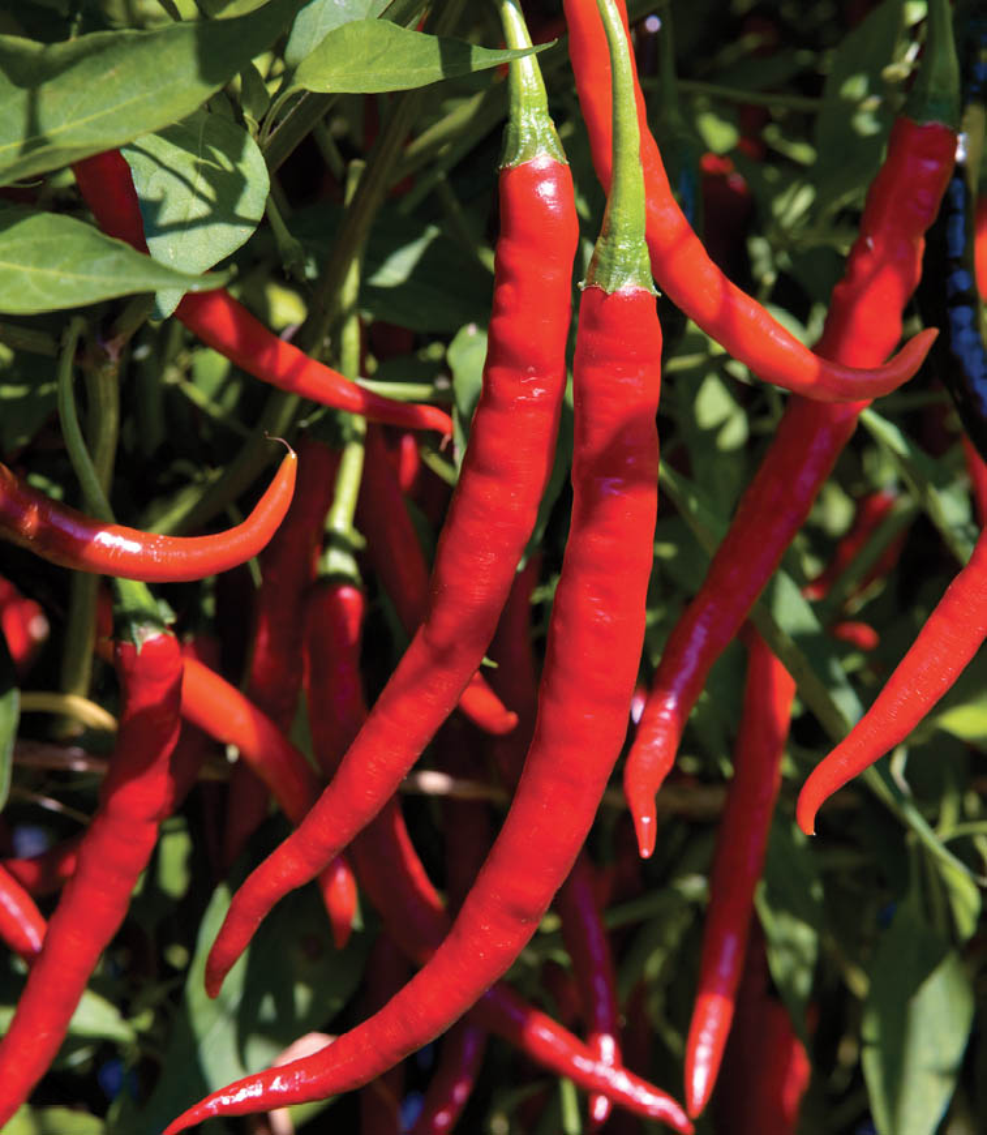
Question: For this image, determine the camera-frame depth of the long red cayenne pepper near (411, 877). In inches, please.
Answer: 15.1 in.

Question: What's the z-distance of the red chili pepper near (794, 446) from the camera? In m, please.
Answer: 0.366 m.

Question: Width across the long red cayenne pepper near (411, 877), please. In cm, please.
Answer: 1.2 cm.

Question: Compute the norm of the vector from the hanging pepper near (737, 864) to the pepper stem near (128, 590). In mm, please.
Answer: 145 mm.

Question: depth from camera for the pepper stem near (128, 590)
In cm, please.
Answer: 34.8 cm.

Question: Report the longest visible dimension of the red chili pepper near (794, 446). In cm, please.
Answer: 15.4 cm.

